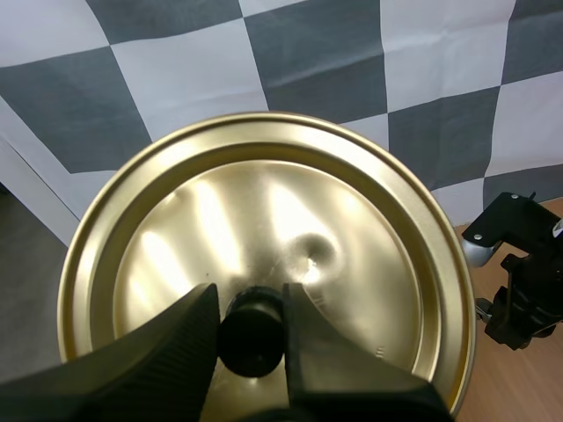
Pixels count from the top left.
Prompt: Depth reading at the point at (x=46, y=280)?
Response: 1.672 m.

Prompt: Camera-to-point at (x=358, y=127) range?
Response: 0.477 m.

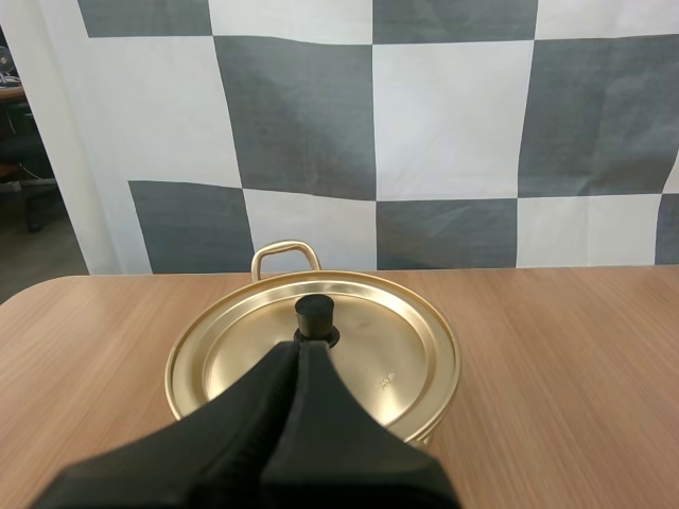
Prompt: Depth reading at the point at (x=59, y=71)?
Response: 0.451 m.

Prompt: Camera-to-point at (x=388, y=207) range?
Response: 0.448 m.

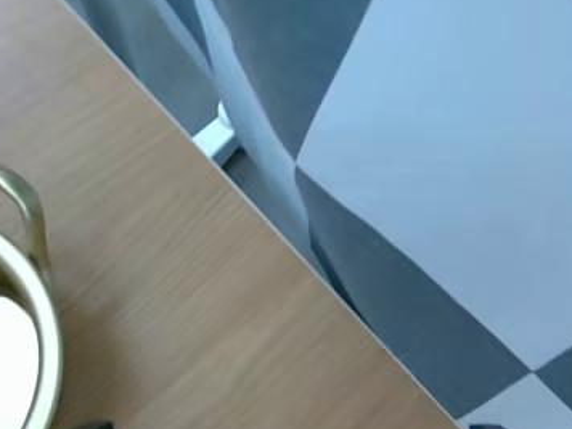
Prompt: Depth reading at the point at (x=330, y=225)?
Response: 0.345 m.

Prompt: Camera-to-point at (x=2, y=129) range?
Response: 0.414 m.

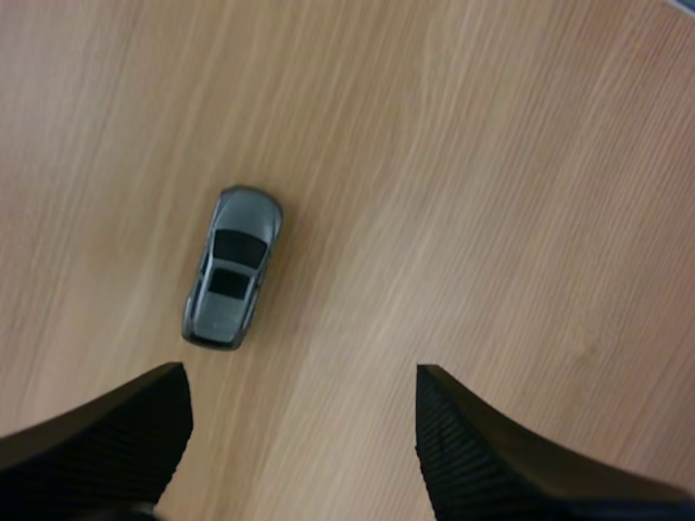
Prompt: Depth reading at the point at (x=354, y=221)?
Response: 0.184 m.

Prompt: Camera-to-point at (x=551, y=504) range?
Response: 0.054 m.

